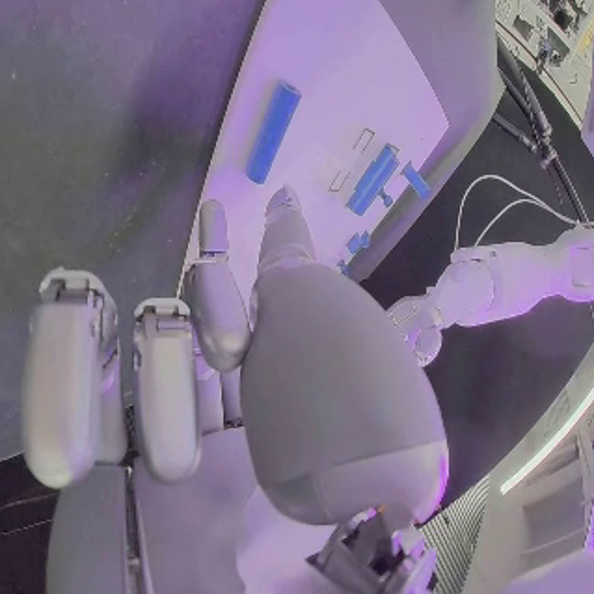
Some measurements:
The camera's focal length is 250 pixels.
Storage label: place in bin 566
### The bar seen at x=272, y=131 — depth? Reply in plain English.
About 4.8 inches.

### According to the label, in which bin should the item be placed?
Bin 566

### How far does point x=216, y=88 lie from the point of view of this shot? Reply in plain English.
The camera is 4.0 inches from point x=216, y=88.

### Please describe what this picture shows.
A grey robotic hand is positioned over a pale board holding several small items, with another robotic arm visible to the right.

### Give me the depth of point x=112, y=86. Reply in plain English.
About 2.6 inches from the camera.

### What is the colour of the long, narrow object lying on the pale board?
Blue

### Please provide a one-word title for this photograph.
Robotics

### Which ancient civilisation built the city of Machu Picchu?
Machu Picchu was built by the Inca civilisation.

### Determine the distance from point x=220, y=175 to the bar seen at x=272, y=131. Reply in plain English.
approx 1.6 inches

